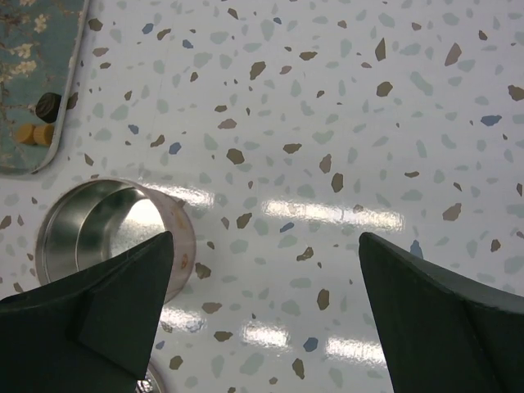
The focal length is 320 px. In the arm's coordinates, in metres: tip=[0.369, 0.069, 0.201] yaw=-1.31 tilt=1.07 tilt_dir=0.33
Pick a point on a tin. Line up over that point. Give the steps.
Tin: at (180, 237)
Going straight down, the gripper lands at: (292, 252)
Gap right in the picture ≈ -0.103 m
Gap up in the picture ≈ 0.013 m
Picture right, in the arm's axes = (cos(yaw), sin(yaw)) = (cos(-1.31), sin(-1.31)) = (0.258, -0.966)
Picture up, in the arm's axes = (-sin(yaw), cos(yaw)) = (0.966, 0.258)
Move = gap right * picture right + gap up * picture up = -0.103 * (0.258, -0.966) + 0.013 * (0.966, 0.258) = (-0.014, 0.103) m
New position = tip + move = (0.369, 0.069) + (-0.014, 0.103) = (0.355, 0.172) m
Length of the move = sqrt((-0.014)^2 + 0.103^2) = 0.104 m
Lined up before moving (within 0.02 m)? 0.104 >= 0.02, so no
